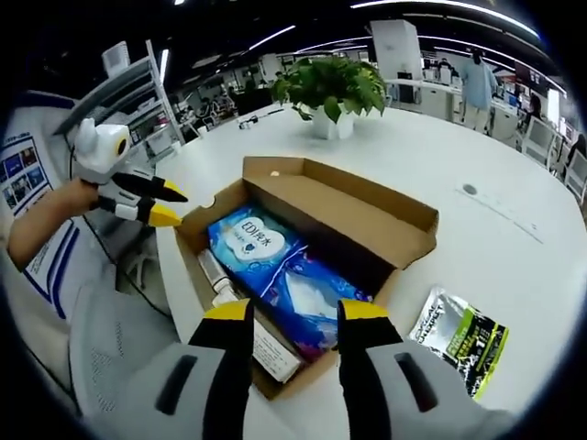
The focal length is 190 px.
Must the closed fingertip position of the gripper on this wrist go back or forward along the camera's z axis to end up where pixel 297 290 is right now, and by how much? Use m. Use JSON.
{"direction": "forward", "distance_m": 0.067}

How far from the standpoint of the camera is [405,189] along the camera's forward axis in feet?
1.146

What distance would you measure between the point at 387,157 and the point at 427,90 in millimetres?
2744

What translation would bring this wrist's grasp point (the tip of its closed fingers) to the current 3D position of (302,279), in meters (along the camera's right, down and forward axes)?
(-0.002, 0.015, 0.082)

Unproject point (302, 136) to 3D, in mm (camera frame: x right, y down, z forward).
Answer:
(31, -309, 695)

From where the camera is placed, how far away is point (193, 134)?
13.777 ft

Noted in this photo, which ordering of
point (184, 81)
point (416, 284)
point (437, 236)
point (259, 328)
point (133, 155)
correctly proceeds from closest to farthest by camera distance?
point (259, 328), point (416, 284), point (437, 236), point (133, 155), point (184, 81)

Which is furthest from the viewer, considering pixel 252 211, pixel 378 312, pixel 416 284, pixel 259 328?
pixel 252 211

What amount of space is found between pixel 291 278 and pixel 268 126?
90.4cm

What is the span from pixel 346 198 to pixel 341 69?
0.392m

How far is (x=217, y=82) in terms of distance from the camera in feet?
15.907

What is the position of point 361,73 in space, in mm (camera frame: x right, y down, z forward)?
(199, -421, 429)

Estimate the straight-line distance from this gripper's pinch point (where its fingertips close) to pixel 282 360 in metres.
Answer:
0.072

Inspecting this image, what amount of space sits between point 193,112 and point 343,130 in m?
5.880

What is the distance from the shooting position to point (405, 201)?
0.268m

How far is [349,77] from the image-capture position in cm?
43.0

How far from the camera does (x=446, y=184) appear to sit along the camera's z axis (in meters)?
0.329

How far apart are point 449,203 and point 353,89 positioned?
0.398m

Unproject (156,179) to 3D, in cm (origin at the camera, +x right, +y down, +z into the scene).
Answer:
(-21.2, -5.8, 23.9)

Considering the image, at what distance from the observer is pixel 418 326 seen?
0.168m

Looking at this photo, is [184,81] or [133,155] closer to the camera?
[133,155]

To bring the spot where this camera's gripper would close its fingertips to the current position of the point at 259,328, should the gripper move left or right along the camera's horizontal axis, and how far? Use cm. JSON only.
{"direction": "left", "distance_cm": 4.5}

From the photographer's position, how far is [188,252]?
264mm

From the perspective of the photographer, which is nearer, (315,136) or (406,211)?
(406,211)

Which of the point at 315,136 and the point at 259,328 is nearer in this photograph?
the point at 259,328

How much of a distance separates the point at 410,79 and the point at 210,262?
218.00 inches

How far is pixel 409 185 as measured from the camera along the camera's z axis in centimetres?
35.4
